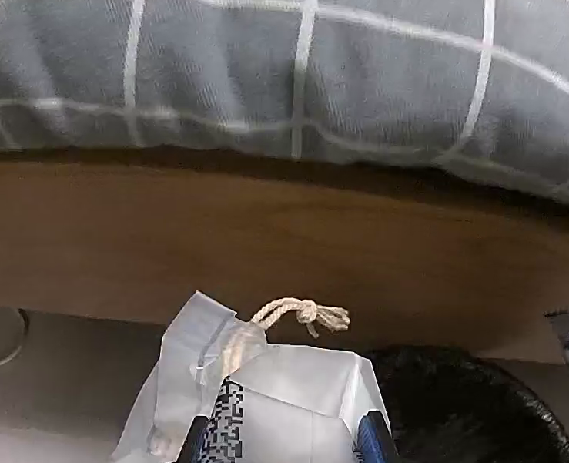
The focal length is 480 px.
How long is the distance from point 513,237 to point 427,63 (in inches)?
4.60

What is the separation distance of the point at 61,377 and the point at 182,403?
0.487m

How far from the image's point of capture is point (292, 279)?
0.818ft

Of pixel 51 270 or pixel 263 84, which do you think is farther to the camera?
pixel 51 270

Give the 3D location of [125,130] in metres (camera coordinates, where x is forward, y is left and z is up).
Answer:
(0.136, 0.047, 0.032)

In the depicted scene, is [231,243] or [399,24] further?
[231,243]

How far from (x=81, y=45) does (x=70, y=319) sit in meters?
0.522

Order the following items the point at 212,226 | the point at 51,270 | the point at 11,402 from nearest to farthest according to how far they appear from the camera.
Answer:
the point at 212,226 < the point at 51,270 < the point at 11,402

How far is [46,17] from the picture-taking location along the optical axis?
0.373ft

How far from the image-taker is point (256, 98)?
127 millimetres

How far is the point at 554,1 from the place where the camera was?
0.407 feet

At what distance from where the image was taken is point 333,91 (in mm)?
123

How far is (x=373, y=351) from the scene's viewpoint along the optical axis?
32.5 cm

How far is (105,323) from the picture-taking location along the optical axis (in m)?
0.565

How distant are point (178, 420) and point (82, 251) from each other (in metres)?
0.146

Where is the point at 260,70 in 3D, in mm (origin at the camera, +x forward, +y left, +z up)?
(123, 6, 44)

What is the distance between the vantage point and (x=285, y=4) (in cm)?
11.6

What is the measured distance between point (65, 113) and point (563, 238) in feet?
0.695

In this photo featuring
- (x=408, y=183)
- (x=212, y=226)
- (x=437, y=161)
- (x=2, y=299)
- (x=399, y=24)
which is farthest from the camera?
(x=2, y=299)

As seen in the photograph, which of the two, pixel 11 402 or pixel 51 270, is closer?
pixel 51 270

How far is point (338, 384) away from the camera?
0.384 ft

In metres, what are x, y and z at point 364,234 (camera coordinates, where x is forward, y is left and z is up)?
(0.210, -0.036, -0.001)

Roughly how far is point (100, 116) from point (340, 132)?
0.230 feet
